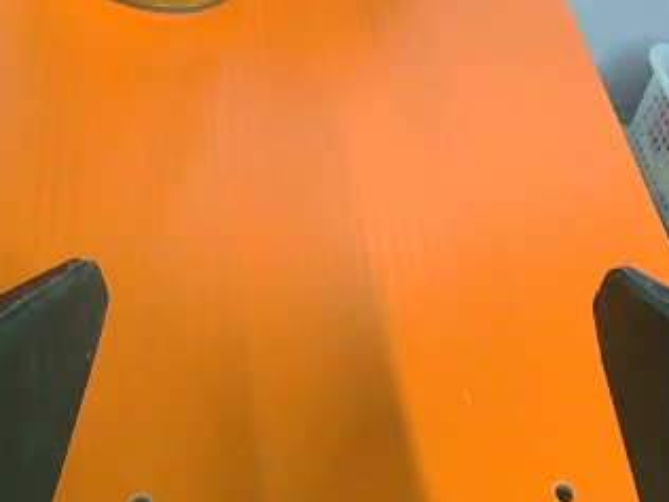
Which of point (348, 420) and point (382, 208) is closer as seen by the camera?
point (348, 420)

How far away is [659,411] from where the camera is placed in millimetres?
118

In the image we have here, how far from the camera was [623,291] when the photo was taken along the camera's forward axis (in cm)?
13.4

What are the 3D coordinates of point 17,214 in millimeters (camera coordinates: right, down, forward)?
(-73, -9, 193)

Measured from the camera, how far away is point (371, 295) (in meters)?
0.215

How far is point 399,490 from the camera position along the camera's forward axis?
189 millimetres

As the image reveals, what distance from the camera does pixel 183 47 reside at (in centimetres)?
24.0

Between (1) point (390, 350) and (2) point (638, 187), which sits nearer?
(1) point (390, 350)

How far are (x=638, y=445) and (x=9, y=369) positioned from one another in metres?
0.093

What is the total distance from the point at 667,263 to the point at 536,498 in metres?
0.100

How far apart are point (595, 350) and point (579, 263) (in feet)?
0.095

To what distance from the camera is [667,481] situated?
0.115m

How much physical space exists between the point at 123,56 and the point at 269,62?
0.044 m

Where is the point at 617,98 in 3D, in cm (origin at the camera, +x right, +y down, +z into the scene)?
(32.0, -17.2, 90.8)

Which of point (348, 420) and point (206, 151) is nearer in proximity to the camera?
point (348, 420)

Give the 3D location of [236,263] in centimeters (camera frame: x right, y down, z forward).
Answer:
(-2.4, 0.3, 20.7)

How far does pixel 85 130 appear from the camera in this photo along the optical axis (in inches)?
8.37

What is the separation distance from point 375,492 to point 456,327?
0.169 feet

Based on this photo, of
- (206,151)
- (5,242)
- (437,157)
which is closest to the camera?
(5,242)

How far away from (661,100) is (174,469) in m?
0.720

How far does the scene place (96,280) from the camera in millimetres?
152

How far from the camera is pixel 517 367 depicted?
0.219 metres

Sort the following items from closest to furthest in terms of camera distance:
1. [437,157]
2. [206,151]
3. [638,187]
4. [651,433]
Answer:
[651,433]
[206,151]
[437,157]
[638,187]
